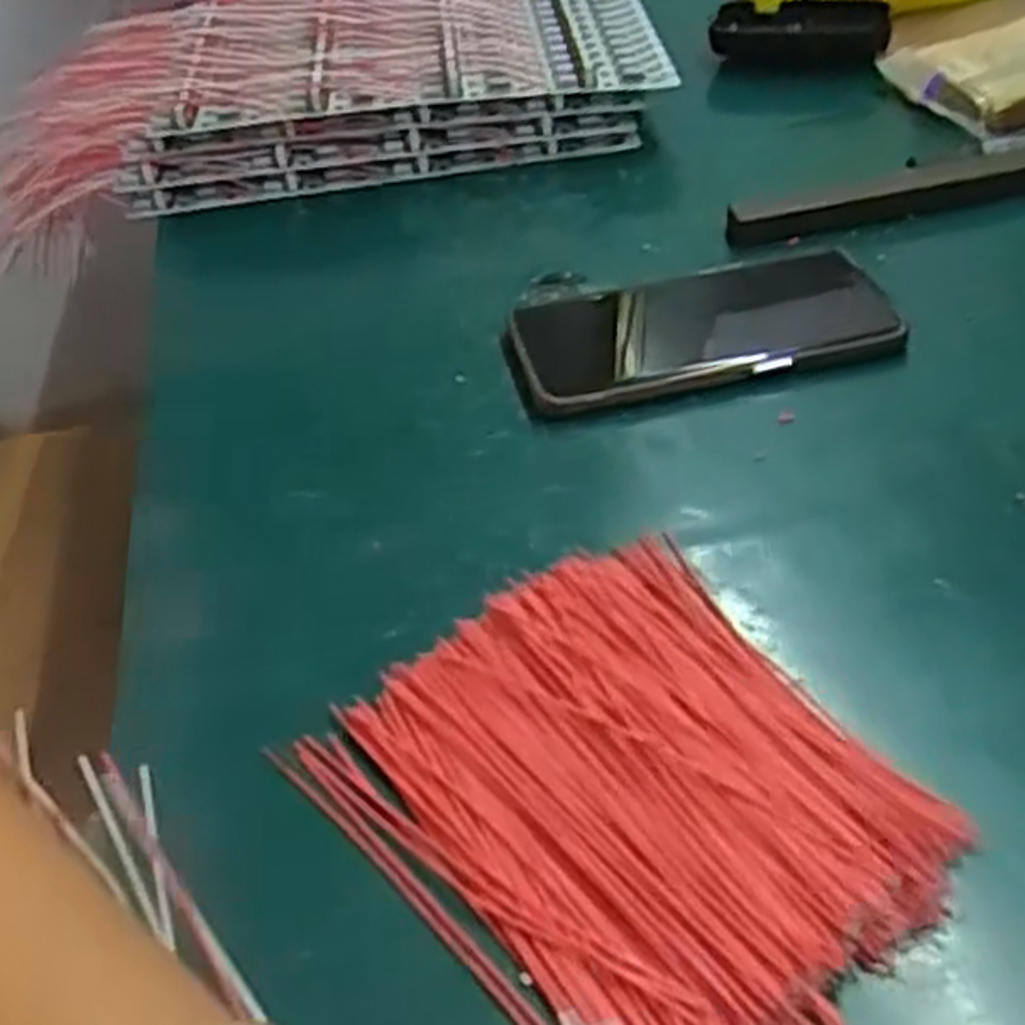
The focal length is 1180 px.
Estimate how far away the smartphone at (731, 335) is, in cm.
51.7
